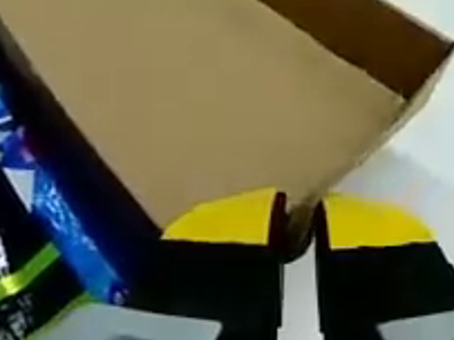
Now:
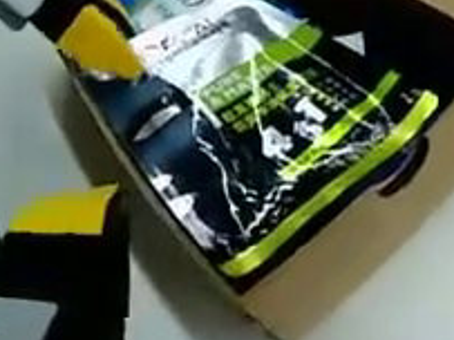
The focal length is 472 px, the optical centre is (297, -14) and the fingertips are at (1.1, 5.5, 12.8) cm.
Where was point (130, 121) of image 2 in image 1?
out of view
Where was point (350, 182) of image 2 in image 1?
out of view
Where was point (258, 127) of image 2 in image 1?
out of view
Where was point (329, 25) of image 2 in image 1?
[25, 136]
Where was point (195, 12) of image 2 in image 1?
out of view
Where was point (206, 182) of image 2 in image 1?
out of view
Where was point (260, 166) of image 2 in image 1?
out of view
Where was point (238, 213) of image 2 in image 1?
out of view
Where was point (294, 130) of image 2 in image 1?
out of view
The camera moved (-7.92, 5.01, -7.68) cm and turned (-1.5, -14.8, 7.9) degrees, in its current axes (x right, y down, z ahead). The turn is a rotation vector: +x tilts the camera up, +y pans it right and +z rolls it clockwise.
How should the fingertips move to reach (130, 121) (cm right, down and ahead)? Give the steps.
Match in image 1: out of view, so can't triangulate
Depth ≈ 21.8 cm
Right of the camera ≈ -8.3 cm
Down from the camera ≈ 6.7 cm
Offset = (right, down, depth) − fingertips = (-8.3, 6.7, 21.8) − (1.1, 5.5, 12.8) = (-9.4, 1.2, 9.0) cm
Between the fingers? no
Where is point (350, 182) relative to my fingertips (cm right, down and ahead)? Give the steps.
Match in image 1: out of view, so can't triangulate
Depth ≈ 17.3 cm
Right of the camera ≈ 2.0 cm
Down from the camera ≈ 7.7 cm
Offset = (right, down, depth) − fingertips = (2.0, 7.7, 17.3) − (1.1, 5.5, 12.8) = (0.9, 2.2, 4.5) cm
Between the fingers? no
